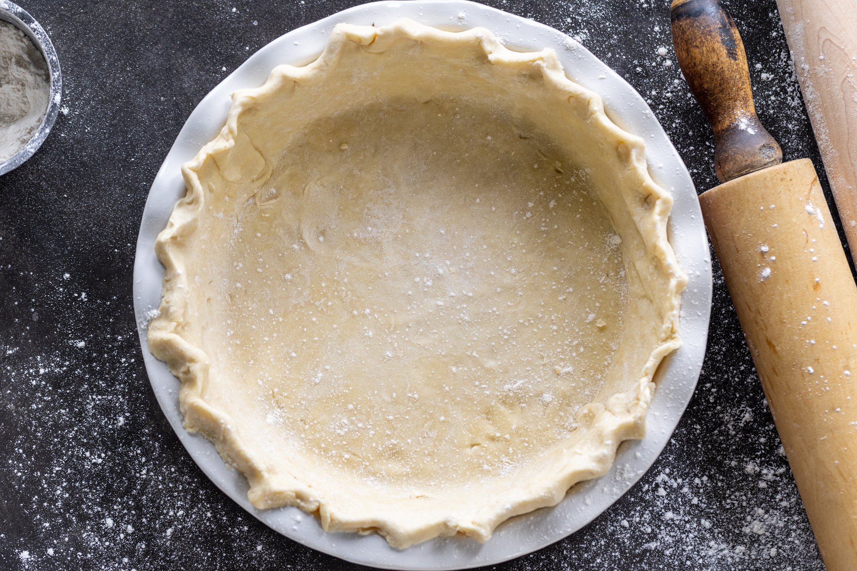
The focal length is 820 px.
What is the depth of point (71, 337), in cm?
41.9
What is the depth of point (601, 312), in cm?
38.6
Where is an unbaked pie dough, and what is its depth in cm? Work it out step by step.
Position in the image: (418, 286)
Opposite edges: (183, 401), (645, 170)
Size in the image = sqrt((645 - 183)^2 + (401 - 170)^2) = 517 px
Physical size: about 24.5 cm
Distance = focal length * physical size / size in the image = 820 * 24.5 / 517 = 38.9 cm
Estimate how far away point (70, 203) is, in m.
0.42
